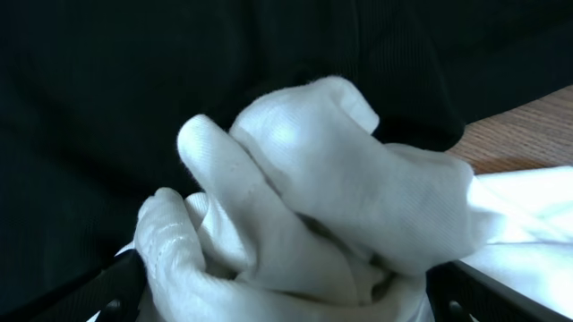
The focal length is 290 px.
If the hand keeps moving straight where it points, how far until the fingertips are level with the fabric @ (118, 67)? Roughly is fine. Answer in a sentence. The along-axis distance from the fingertips to the fabric @ (118, 67) works out to 4 centimeters.
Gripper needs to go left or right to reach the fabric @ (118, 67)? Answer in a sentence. To grasp the fabric @ (118, 67), the jaws have to slide left.
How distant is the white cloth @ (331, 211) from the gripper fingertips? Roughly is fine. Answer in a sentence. The gap from the gripper tips to the white cloth @ (331, 211) is around 3 centimeters.
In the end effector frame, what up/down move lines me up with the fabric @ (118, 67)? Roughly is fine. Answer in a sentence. Aligning the fingers with the fabric @ (118, 67), as seen in the wrist camera, takes a vertical move of 6 centimeters up.
